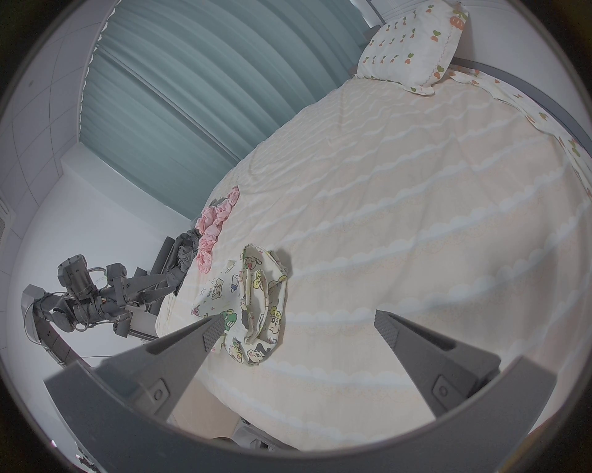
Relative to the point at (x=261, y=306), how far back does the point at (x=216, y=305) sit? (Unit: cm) 3.9 cm
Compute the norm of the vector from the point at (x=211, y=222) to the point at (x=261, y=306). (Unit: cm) 58.6 cm
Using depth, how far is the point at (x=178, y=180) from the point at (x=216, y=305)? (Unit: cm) 223.9 cm
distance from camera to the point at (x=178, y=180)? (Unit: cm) 177.6 cm
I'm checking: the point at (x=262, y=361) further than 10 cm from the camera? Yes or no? yes
